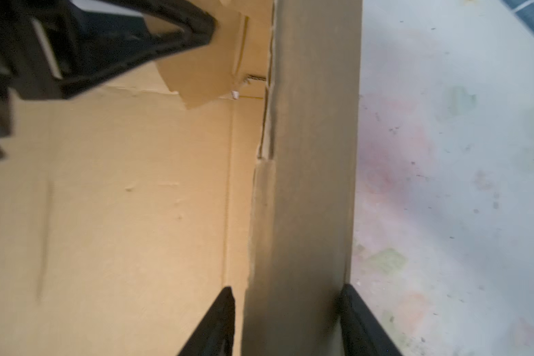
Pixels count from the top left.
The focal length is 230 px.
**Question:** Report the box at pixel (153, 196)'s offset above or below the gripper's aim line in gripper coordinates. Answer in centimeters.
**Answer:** down: 3.9 cm

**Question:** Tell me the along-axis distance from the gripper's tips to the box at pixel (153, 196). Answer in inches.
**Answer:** 5.1 in

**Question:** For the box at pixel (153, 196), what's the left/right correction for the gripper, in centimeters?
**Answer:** left: 12.4 cm

